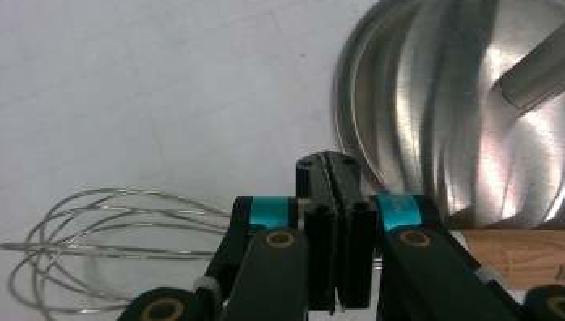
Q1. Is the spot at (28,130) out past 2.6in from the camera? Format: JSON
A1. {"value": true}

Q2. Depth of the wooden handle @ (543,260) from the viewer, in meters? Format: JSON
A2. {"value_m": 0.118}

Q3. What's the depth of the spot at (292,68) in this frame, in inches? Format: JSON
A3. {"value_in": 6.5}

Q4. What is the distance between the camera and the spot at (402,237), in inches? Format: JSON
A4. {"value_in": 2.5}

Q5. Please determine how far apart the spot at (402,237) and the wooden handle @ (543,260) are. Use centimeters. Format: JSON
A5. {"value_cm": 8.9}

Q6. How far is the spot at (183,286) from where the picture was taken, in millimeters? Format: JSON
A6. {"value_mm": 143}

